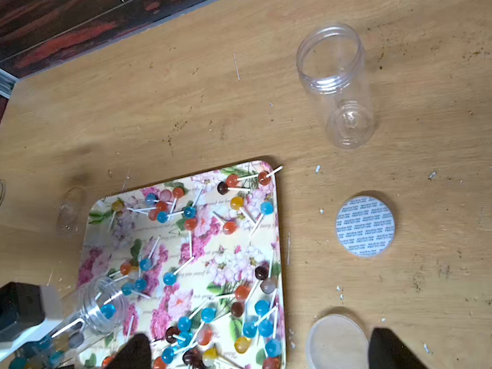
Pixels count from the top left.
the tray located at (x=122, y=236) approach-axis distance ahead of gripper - 27 cm.
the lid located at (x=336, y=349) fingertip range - 21 cm.
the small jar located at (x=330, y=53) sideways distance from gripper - Right by 6 cm.
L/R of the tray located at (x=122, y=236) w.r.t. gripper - Left.
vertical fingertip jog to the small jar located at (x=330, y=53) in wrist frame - Up by 6 cm.
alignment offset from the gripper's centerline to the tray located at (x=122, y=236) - Left by 19 cm, down by 17 cm.
